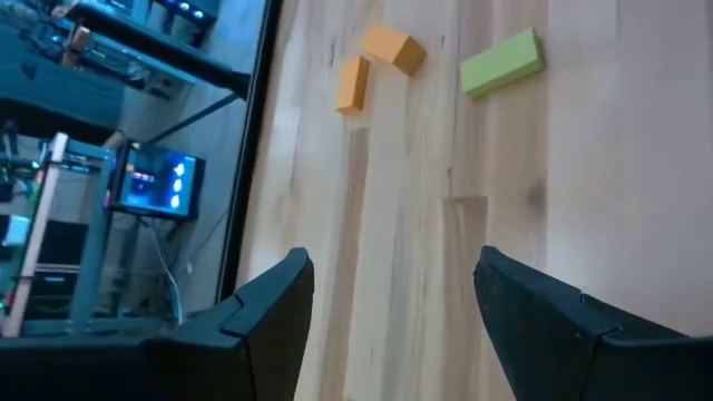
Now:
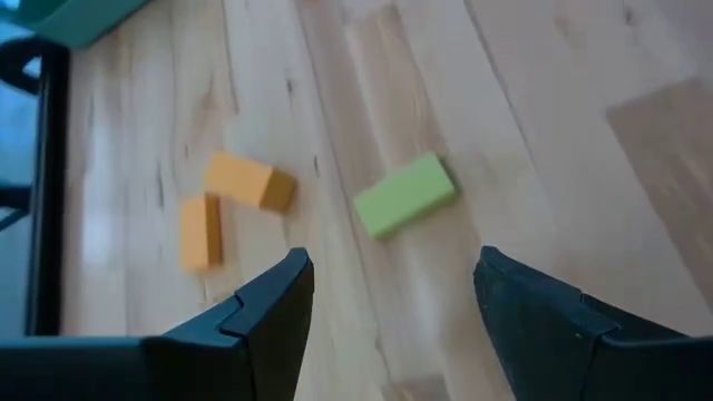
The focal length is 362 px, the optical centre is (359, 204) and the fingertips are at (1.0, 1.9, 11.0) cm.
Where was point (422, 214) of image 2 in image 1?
[509, 80]
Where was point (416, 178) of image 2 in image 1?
[511, 48]
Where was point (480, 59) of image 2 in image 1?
out of view
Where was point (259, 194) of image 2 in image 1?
[394, 54]
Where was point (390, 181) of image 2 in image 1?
[493, 50]
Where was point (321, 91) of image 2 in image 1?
out of view
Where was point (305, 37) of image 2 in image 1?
out of view
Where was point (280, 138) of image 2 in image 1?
[421, 17]
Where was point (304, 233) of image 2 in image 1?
[421, 90]
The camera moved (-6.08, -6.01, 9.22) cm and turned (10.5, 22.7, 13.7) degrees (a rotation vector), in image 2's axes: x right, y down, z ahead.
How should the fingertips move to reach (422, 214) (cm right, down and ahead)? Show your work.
Match in image 1: (509, 80)
Lens distortion: small
Corrected for the turn = (509, 80) rotated by (-10.5, -22.7, -13.7) degrees = (334, 144)
Disparity in x = 334 - 422 = -88 px
Pixels from centre = 334 - 359 = -25 px
Depth = (focal length × move right - pixels from centre × move ahead) / disparity = (362 × (-6.08) - (-25) × 9.22) / (-88) = (-2200.96 - (-230.5)) / (-88) = -1970.46 / (-88) = 22.4 cm
Right of the camera = (x - centre x) × depth / focal length = (422 - 359) × 22.4 / 362 = 3.9 cm
Down from the camera = (y - centre y) × depth / focal length = (214 - 204) × 22.4 / 362 = 0.6 cm
From the fingertips = (right, down, depth) - fingertips = (3.9, 0.6, 22.4) - (1.0, 1.9, 11.0) = (2.9, -1.3, 11.4) cm
Between the fingers? no
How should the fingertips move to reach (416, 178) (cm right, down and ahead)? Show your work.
Match in image 1: (511, 48)
Lens distortion: small
Corrected for the turn = (511, 48) rotated by (-10.5, -22.7, -13.7) degrees = (328, 117)
Disparity in x = 328 - 416 = -88 px
Pixels from centre = 328 - 359 = -31 px
Depth = (focal length × move right - pixels from centre × move ahead) / disparity = (362 × (-6.08) - (-31) × 9.22) / (-88) = (-2200.96 - (-285.82)) / (-88) = -1915.14 / (-88) = 21.8 cm
Right of the camera = (x - centre x) × depth / focal length = (416 - 359) × 21.8 / 362 = 3.4 cm
Down from the camera = (y - centre y) × depth / focal length = (178 - 204) × 21.8 / 362 = -1.6 cm
From the fingertips = (right, down, depth) - fingertips = (3.4, -1.6, 21.8) - (1.0, 1.9, 11.0) = (2.4, -3.5, 10.8) cm
Between the fingers? no
